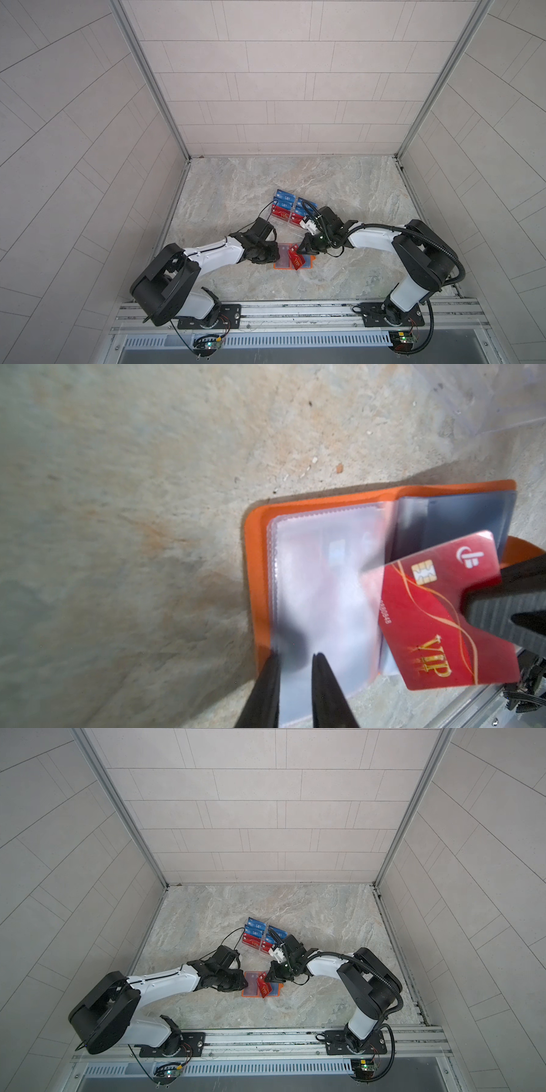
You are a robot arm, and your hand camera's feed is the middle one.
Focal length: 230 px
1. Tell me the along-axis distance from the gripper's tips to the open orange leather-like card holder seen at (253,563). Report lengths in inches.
About 0.3 in along the axis.
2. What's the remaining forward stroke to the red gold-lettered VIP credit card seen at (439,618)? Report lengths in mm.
Looks like 25 mm.
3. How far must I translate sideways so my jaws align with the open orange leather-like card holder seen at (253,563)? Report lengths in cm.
Approximately 1.4 cm left.
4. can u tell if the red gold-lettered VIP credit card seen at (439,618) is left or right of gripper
From what I can see, right.
